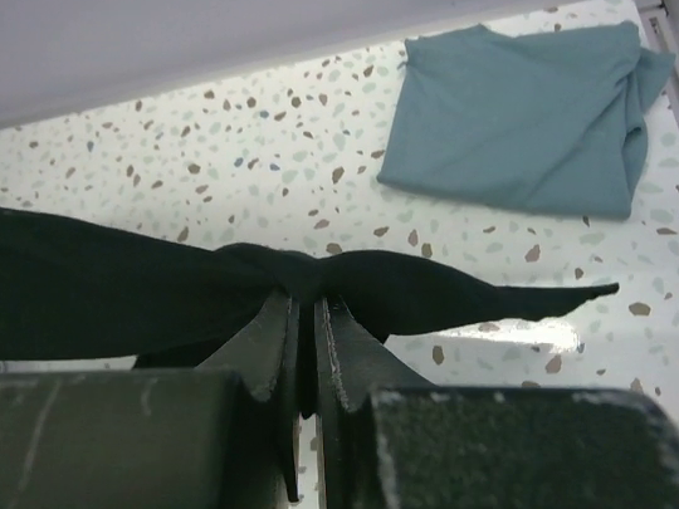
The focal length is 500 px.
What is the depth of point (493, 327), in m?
0.53
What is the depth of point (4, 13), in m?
0.67
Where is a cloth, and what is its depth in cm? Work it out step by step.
Position in the image: (523, 122)
Edge pixels: (402, 86), (645, 129)
Apparent size = √((645 − 402)² + (129 − 86)²) = 247 px
Real size ≈ 27.9 cm
Distance from the camera = focal length × real size ÷ apparent size = 500 × 27.9 ÷ 247 = 56.5 cm
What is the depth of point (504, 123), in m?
0.58
